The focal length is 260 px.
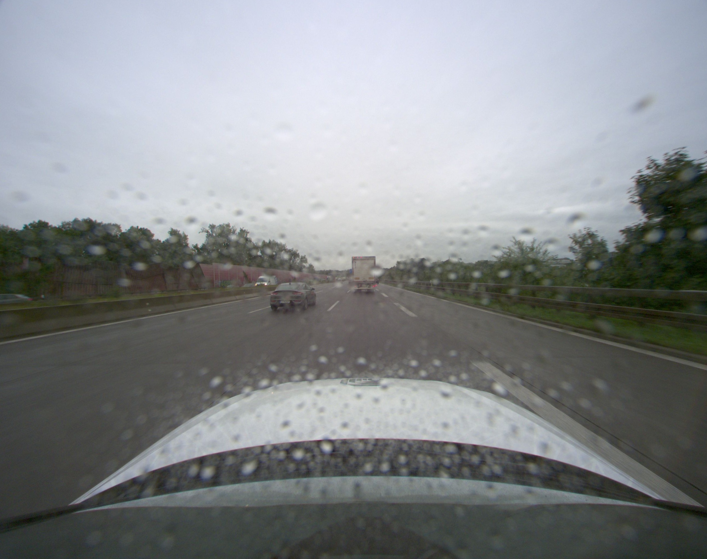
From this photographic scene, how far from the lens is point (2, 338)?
7.45 metres

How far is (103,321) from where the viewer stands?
10.4 meters

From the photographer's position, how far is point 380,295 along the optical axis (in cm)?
2406

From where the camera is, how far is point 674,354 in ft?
16.3

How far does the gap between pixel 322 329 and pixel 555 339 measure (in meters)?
6.09

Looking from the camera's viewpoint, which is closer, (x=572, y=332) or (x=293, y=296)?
(x=572, y=332)

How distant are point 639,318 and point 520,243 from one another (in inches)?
662

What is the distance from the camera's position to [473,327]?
25.8 feet

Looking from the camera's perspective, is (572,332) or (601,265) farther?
(601,265)

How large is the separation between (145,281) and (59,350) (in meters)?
40.5

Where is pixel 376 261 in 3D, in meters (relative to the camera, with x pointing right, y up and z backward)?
(1.93, 1.73, -27.87)

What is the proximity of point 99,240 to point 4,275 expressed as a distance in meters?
55.9

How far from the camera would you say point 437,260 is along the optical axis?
37064 millimetres

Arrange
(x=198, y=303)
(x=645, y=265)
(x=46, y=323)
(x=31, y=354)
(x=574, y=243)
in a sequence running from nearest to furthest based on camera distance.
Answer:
(x=31, y=354) → (x=46, y=323) → (x=645, y=265) → (x=574, y=243) → (x=198, y=303)

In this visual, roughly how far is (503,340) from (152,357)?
25.4 ft

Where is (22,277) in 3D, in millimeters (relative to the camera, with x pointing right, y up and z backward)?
(-31071, 59, -24455)

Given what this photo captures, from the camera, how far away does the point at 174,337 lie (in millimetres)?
7456

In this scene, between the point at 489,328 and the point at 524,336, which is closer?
the point at 524,336

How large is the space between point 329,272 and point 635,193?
22491 millimetres

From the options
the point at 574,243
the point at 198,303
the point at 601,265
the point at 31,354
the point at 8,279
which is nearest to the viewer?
the point at 31,354

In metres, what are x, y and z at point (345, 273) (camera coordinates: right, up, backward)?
(-1.38, 0.50, -27.93)

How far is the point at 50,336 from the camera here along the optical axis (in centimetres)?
777

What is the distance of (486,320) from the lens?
9270 millimetres
